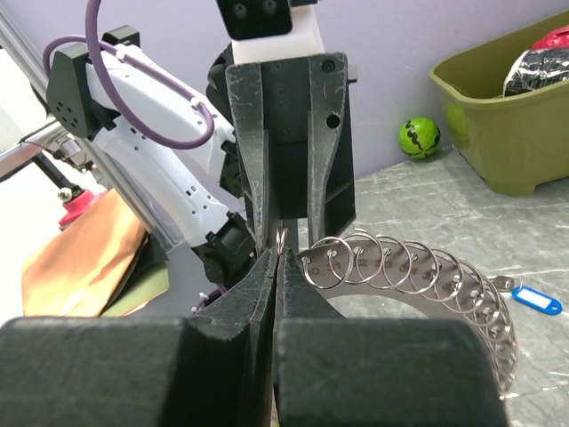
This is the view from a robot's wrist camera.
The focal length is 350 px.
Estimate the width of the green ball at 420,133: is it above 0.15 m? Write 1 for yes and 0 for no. 0
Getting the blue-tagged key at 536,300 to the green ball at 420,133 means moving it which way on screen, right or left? left
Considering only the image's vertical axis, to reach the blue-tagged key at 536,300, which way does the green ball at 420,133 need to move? down
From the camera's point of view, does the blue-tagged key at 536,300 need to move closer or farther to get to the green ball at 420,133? farther
